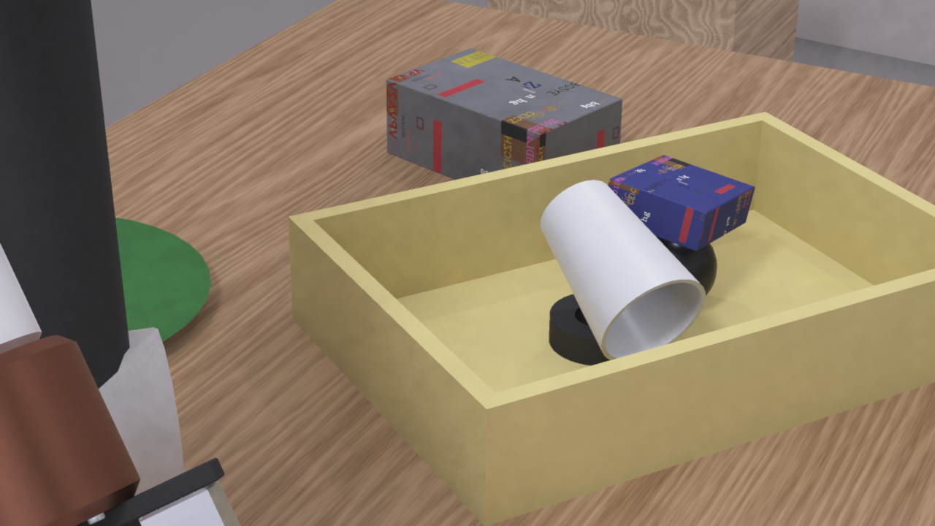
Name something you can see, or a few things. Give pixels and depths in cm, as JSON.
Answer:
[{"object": "cup", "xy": [619, 271], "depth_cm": 102.4}]

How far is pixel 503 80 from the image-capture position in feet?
4.414

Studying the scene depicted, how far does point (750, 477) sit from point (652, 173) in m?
0.242

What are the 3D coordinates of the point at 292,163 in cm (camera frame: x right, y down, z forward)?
(-13.8, -7.9, 135.8)

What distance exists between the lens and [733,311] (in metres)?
1.143

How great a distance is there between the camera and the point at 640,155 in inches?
47.52

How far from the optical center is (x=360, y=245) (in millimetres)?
1122

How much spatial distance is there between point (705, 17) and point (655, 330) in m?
1.670

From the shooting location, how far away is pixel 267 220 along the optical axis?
1265 mm

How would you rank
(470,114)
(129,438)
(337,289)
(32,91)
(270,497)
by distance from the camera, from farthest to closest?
(470,114) → (337,289) → (270,497) → (129,438) → (32,91)

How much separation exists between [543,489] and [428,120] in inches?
18.01

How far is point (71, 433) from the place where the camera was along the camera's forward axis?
1.581 ft

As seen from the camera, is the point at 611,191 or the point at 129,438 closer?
the point at 129,438

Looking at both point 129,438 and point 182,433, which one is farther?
point 182,433

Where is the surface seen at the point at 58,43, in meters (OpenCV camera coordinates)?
(-0.179, -0.096, 0.750)

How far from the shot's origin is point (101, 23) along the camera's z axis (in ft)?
12.079

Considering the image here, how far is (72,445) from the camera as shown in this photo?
481mm

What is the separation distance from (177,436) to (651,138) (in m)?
0.518
